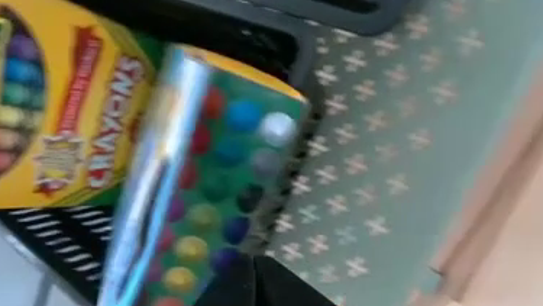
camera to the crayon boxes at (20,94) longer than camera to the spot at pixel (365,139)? no
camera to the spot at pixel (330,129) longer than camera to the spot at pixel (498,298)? no
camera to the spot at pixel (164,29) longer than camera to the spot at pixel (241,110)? yes
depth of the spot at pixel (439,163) 15.5 cm
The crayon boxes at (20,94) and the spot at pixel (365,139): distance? 11.3 cm
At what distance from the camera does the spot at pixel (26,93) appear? 13.8 cm
